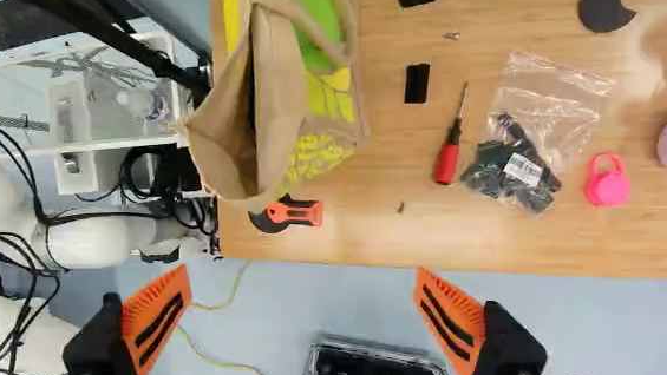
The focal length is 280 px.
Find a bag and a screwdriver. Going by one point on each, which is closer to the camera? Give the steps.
Bag: at (279, 122), depth ~ 25.5 cm
Screwdriver: at (446, 160), depth ~ 44.9 cm
Depths: 25.5 < 44.9
Answer: bag
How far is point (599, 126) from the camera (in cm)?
42.4
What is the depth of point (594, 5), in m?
0.397
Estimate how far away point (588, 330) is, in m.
1.037
